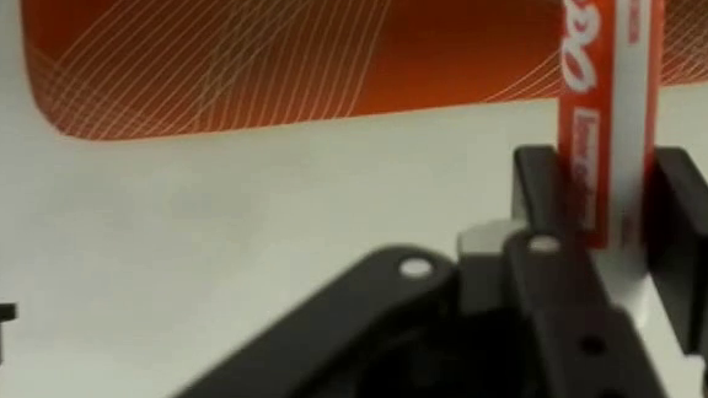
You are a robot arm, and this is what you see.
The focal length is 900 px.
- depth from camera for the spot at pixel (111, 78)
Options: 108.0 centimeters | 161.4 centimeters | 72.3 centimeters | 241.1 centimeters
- 108.0 centimeters
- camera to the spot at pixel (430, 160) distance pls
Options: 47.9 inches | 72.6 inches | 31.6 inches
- 47.9 inches
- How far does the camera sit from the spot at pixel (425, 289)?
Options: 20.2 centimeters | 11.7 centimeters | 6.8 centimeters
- 11.7 centimeters
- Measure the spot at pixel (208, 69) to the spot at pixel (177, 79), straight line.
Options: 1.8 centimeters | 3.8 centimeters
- 3.8 centimeters
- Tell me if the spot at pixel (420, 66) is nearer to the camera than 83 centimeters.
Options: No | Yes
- No
